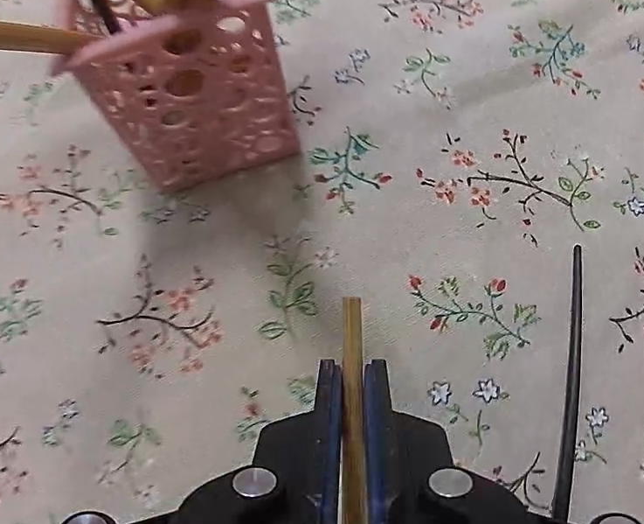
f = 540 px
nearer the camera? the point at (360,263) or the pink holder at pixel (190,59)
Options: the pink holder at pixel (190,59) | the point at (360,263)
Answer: the pink holder at pixel (190,59)
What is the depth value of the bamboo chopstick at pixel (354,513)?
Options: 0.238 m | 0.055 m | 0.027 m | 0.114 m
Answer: 0.114 m
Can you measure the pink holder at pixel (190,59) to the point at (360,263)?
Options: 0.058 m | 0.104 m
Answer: 0.104 m
